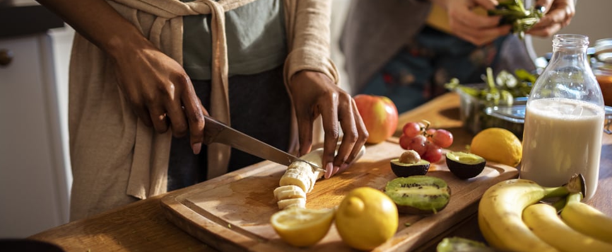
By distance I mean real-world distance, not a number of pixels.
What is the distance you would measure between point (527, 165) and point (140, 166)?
79 cm

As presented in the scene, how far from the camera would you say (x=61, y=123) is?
82.7 inches

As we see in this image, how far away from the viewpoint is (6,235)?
78.5 inches

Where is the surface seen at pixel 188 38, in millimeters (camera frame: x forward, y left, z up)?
(1191, 255, 189)

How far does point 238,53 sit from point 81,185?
0.45 m

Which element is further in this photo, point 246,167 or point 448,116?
point 448,116

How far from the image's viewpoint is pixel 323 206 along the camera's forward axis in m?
1.01

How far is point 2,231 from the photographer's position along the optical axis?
198cm

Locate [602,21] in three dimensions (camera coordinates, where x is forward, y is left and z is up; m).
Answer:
(3.36, -1.82, 0.65)

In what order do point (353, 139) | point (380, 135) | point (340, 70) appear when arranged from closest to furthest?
point (353, 139)
point (380, 135)
point (340, 70)

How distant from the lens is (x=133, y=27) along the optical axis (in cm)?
109

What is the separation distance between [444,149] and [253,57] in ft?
1.68

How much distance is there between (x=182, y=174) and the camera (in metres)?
1.26

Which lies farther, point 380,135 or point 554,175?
point 380,135

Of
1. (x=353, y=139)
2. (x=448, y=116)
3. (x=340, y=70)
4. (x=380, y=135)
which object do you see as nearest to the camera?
(x=353, y=139)

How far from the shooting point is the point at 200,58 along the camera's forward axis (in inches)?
47.9

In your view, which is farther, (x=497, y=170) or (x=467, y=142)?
(x=467, y=142)

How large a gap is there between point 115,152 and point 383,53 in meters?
1.22

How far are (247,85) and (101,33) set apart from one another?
360 mm

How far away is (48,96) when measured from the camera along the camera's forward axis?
2008 millimetres

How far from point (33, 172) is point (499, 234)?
69.4 inches

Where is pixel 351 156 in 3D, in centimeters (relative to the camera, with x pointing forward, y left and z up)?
(116, -10, -6)

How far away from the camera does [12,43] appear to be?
186cm
